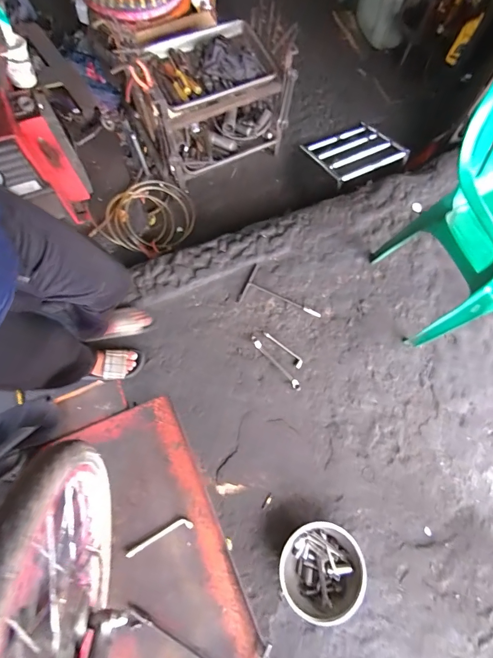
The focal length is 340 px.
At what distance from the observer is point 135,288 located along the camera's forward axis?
1.33 meters

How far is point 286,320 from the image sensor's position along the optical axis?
1.37 meters

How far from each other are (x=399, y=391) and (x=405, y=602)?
69.1 cm

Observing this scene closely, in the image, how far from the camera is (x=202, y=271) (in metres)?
1.38

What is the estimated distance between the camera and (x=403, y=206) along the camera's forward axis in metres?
1.51

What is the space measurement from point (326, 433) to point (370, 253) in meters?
0.77

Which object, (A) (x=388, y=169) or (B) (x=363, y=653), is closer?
(B) (x=363, y=653)

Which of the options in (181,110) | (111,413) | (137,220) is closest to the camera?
(111,413)

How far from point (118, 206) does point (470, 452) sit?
5.854 ft

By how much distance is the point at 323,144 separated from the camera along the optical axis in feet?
5.83

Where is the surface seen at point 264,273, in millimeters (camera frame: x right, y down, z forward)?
(75, -230, 1400)

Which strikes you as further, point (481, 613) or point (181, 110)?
point (181, 110)

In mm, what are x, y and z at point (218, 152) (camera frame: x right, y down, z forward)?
(-130, -834, 1593)

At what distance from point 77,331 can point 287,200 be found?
3.919 feet

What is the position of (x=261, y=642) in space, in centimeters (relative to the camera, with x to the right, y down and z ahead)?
(3.1, 66.7, 71.7)

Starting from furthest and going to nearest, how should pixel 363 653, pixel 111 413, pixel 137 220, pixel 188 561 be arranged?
pixel 137 220 > pixel 363 653 > pixel 111 413 > pixel 188 561

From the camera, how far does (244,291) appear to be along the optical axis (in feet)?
4.55

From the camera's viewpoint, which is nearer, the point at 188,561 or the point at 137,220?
the point at 188,561

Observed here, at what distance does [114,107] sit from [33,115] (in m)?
0.67

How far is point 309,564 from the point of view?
43.52 inches

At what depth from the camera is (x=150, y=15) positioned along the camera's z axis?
1.42 meters

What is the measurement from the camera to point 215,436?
122.2 cm
